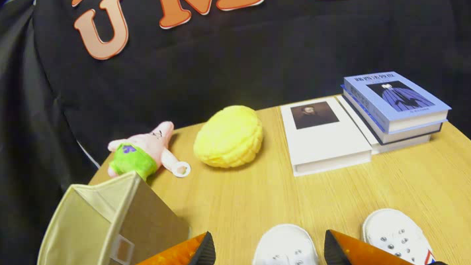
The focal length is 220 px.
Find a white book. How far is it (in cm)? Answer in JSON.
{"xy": [325, 137], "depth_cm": 46.8}
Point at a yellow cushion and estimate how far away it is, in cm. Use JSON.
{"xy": [229, 135], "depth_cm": 45.3}
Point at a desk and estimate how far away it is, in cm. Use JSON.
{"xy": [235, 209], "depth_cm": 39.5}
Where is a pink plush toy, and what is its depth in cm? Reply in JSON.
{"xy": [143, 150], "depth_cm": 49.8}
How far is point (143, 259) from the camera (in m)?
0.210
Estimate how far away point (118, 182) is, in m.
0.260
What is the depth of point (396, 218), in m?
0.251
